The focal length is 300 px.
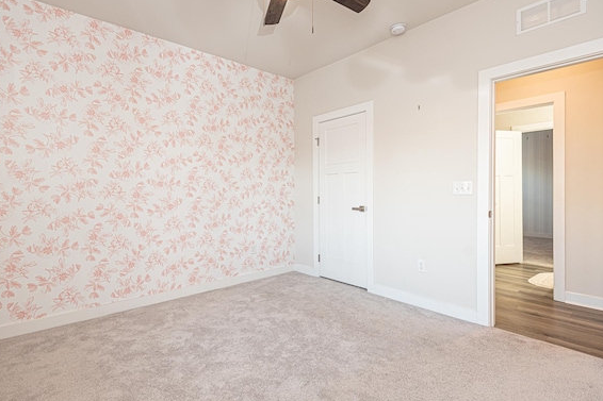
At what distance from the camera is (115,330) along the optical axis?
2.57 meters

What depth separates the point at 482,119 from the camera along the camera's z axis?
103 inches

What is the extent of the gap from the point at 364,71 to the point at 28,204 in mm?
3525

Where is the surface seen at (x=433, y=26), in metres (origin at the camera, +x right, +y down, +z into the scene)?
(1.24, -1.65, 2.93)

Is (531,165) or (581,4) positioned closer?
(581,4)

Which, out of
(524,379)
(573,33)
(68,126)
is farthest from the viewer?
(68,126)

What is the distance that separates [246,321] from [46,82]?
8.90ft

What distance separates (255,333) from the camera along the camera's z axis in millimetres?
2480

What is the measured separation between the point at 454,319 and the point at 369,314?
2.44 feet

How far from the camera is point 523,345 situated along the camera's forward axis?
2.26 metres

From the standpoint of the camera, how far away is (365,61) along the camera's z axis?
3.52 metres

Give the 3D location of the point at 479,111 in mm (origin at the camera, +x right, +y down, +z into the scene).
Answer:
(1521, -762, 2624)

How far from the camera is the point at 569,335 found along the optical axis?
2.42m

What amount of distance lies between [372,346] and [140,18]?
349cm

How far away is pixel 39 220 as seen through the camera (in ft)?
8.51

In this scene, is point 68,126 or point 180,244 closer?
point 68,126

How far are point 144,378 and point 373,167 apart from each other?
282 cm

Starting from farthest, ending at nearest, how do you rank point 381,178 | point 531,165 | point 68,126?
point 531,165 → point 381,178 → point 68,126

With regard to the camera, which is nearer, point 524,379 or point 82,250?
point 524,379

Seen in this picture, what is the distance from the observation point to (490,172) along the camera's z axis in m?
2.59

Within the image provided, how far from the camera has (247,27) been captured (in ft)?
9.91

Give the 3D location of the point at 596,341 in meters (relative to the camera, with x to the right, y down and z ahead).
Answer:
(2.23, 1.07, 2.31)

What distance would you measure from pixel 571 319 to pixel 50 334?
4500 mm
